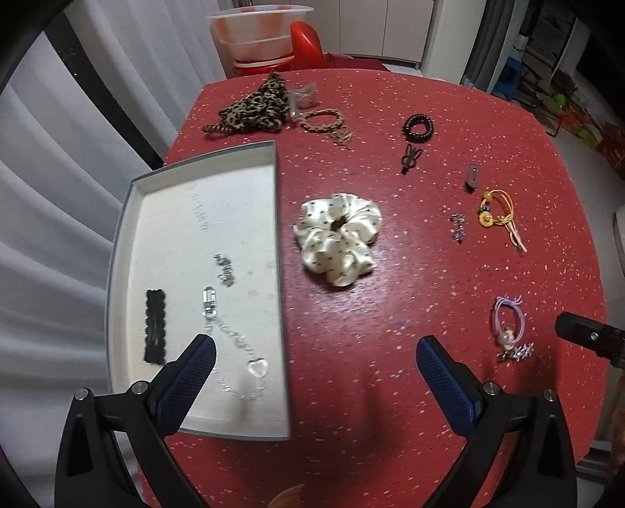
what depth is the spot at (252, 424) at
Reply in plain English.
The spot at (252, 424) lies at roughly 186mm from the camera.

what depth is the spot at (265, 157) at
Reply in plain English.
The spot at (265, 157) lies at roughly 259mm from the camera.

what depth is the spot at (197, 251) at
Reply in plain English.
The spot at (197, 251) lies at roughly 240mm from the camera.

